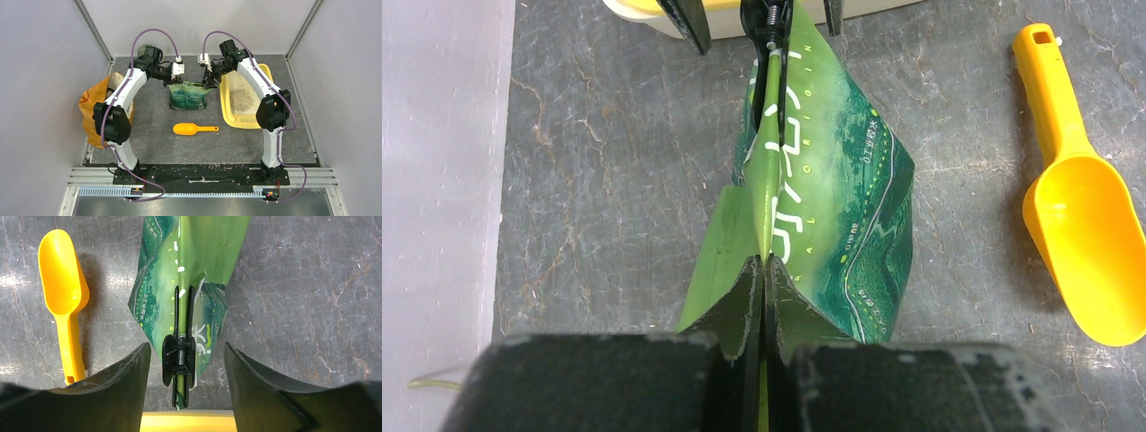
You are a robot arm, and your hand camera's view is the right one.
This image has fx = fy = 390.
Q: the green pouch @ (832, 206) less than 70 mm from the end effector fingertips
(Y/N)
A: Y
